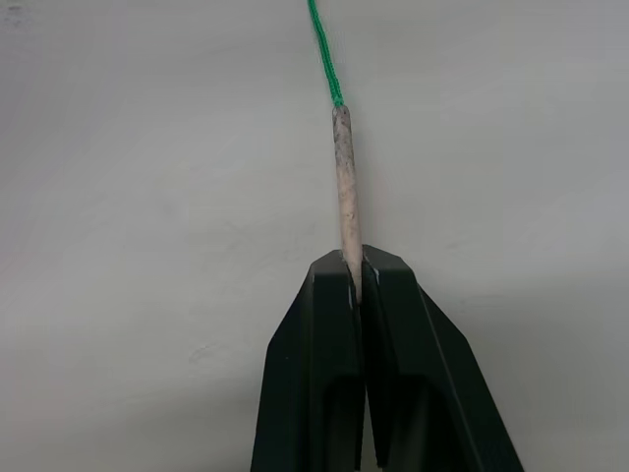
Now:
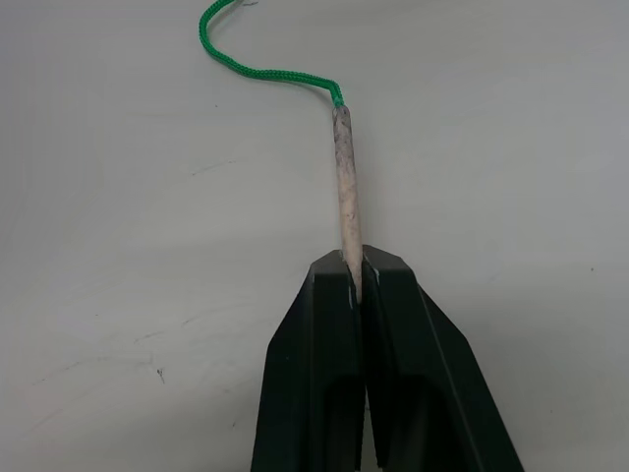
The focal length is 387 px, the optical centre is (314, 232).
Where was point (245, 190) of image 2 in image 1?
[243, 76]
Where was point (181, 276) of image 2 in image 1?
[185, 147]
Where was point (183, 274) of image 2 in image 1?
[186, 145]
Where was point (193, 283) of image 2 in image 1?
[195, 153]
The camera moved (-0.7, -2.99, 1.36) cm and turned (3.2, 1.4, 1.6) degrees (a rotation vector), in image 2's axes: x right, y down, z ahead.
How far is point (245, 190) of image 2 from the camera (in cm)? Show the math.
In image 1: (243, 76)
Lens distortion: small
With the camera's turn undone = (243, 76) rotated by (-3.2, -1.4, -1.6) degrees = (231, 102)
Shift in y = 102 - 190 = -88 px
Pixels from centre = 102 - 232 = -130 px
Depth = (focal length * move down - pixels from centre * move ahead) / shift = (387 * (-2.99) - (-130) * 1.36) / (-88) = (-1157.13 - (-176.8)) / (-88) = -980.33 / (-88) = 11.1 cm
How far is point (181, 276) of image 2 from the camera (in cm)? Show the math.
In image 1: (185, 147)
Lens distortion: small
With the camera's turn undone = (185, 147) rotated by (-3.2, -1.4, -1.6) degrees = (174, 173)
Shift in y = 173 - 276 = -103 px
Pixels from centre = 173 - 232 = -59 px
Depth = (focal length * move down - pixels from centre * move ahead) / shift = (387 * (-2.99) - (-59) * 1.36) / (-103) = (-1157.13 - (-80.24)) / (-103) = -1076.89 / (-103) = 10.5 cm
